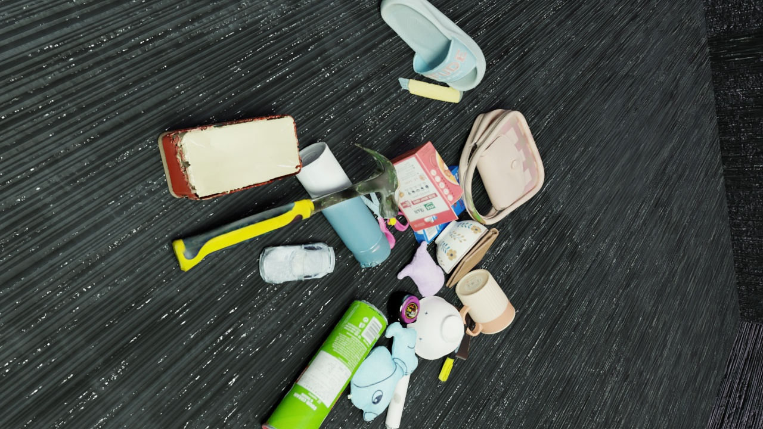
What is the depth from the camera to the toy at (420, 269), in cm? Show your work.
Opposite edges: (425, 241), (398, 278)
True span parallel to the image plane: about 8.5 cm
Span in pixels = sqrt((425 - 398)^2 + (278 - 241)^2) = 46 px
Focal length: about 550 px
Depth = focal length * true span / span in pixels = 550 * 8.5 / 46 = 101.6 cm
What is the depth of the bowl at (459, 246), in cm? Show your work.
Opposite edges: (478, 222), (439, 265)
True span parallel to the image plane: about 11.0 cm
Span in pixels = sqrt((478 - 439)^2 + (265 - 222)^2) = 58 px
Depth = focal length * true span / span in pixels = 550 * 11.0 / 58 = 104.3 cm
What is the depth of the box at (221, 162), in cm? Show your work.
Opposite edges: (163, 168), (298, 148)
True span parallel to the image plane: about 17.4 cm
Span in pixels = sqrt((298 - 163)^2 + (168 - 148)^2) = 136 px
Depth = focal length * true span / span in pixels = 550 * 17.4 / 136 = 70.4 cm
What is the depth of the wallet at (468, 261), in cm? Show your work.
Opposite edges: (498, 230), (446, 286)
True span parallel to the image plane: about 14.9 cm
Span in pixels = sqrt((498 - 446)^2 + (286 - 230)^2) = 76 px
Depth = focal length * true span / span in pixels = 550 * 14.9 / 76 = 107.8 cm
